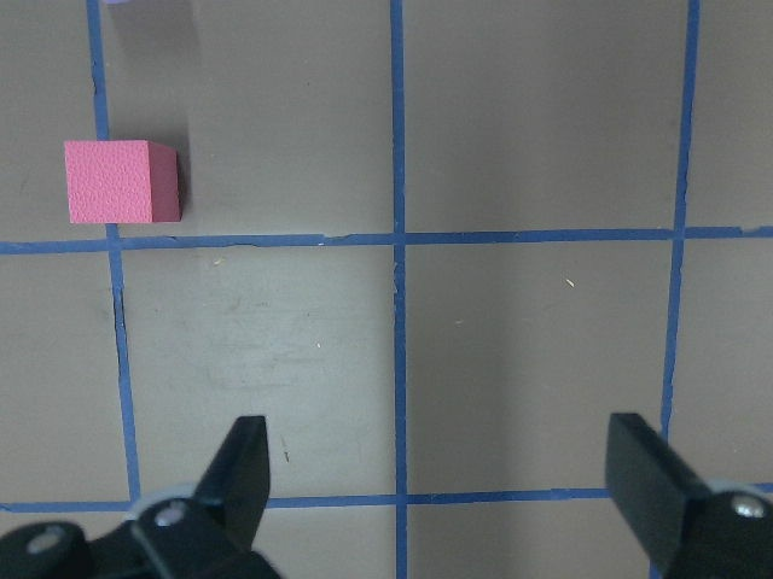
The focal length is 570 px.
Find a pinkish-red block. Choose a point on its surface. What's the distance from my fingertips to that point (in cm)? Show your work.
Where the fingertips would meet: pixel (437, 424), depth ≈ 15.9 cm
Pinkish-red block: pixel (122, 182), depth ≈ 40.8 cm
Forward = object depth - fingertip depth = 40.8 - 15.9 = 24.9 cm
Right of the fingertips ≈ -20.9 cm
Down from the fingertips ≈ -11.4 cm
Straight-line distance = √(forward² + right² + down²) = √(24.9² + (-20.9)² + (-11.4)²) = 34.4 cm
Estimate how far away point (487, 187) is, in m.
0.47
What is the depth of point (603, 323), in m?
0.49
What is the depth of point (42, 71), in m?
0.45
